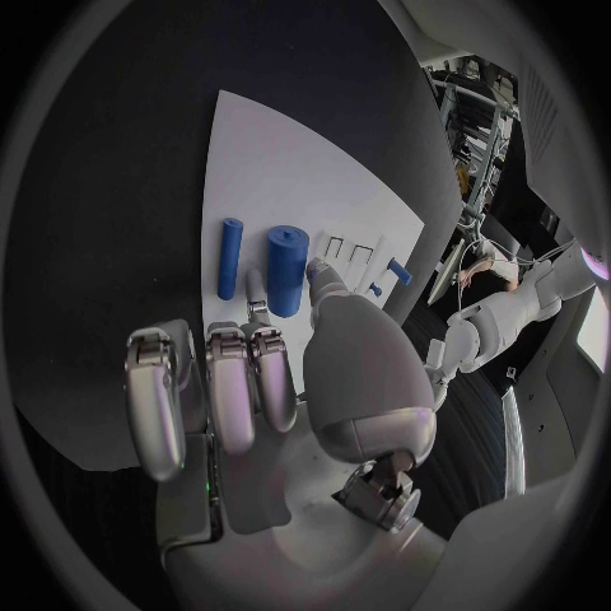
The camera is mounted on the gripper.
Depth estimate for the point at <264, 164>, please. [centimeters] 10.5 cm
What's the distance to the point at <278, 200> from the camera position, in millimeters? 126 mm
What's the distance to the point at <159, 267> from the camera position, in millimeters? 101 mm
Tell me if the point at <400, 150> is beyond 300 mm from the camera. No
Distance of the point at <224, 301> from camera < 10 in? Yes
